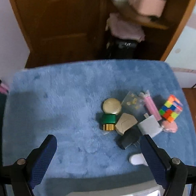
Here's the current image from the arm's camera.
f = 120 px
- range to the pink syringe-like tube at x=151, y=106 (inches): 14
- spatial distance the blue fluffy mat at x=65, y=98 to the round gold lid at x=112, y=106 (inches): 6
- real distance the white charger block at x=150, y=126 to the colourful puzzle cube at x=170, y=110 (inches): 3
